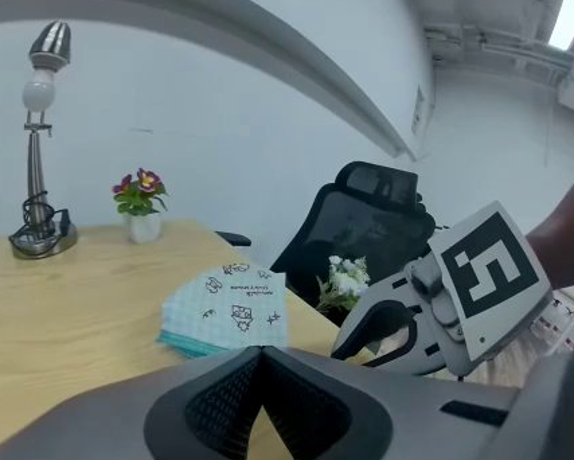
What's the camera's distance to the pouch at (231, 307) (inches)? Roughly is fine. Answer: about 8 inches
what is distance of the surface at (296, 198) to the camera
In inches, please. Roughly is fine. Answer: about 50 inches
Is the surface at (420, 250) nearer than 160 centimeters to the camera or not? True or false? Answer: true
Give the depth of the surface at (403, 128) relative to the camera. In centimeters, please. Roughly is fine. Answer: about 199 centimeters
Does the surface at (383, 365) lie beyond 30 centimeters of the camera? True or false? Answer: false
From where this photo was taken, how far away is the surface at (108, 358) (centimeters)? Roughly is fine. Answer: about 13 centimeters
